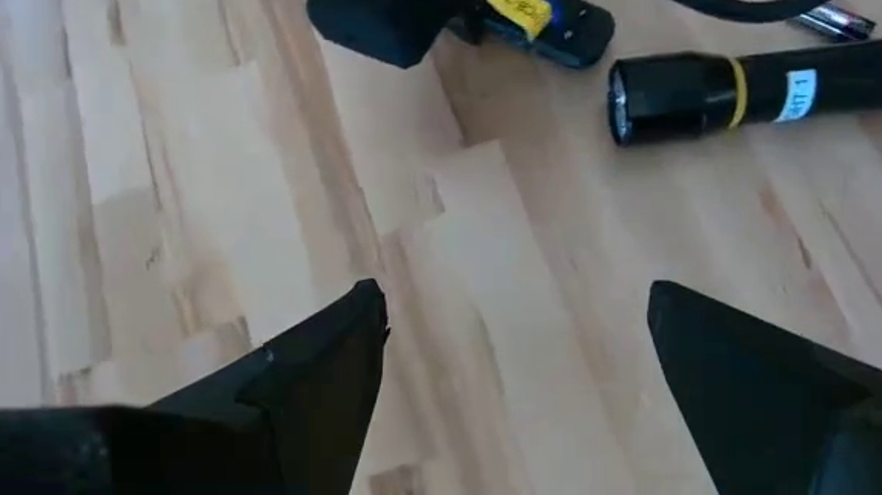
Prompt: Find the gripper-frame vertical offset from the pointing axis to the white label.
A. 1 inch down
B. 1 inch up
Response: B

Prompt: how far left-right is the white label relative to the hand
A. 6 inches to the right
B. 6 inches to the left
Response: A

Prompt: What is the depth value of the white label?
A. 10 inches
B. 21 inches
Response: A

